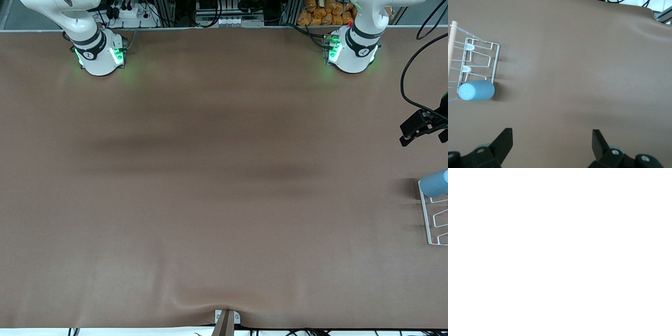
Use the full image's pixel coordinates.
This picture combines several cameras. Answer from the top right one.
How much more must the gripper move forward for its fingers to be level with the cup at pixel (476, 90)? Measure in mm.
255 millimetres

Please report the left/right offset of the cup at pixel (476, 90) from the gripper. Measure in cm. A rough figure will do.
left 25 centimetres

